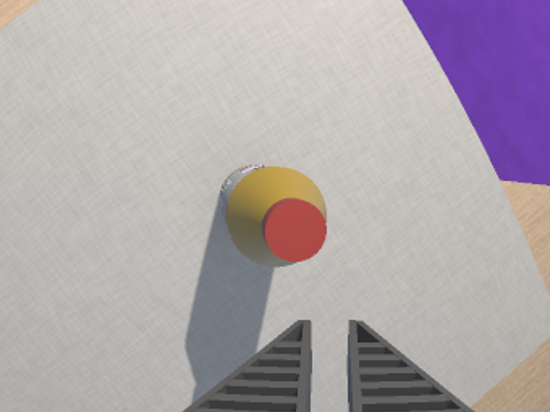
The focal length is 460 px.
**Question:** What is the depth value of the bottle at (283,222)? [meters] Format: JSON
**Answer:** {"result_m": 0.218}

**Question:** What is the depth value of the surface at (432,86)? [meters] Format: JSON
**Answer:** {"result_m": 0.405}

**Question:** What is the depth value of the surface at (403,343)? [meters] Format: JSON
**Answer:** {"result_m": 0.427}

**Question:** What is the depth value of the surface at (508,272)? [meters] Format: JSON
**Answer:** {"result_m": 0.440}

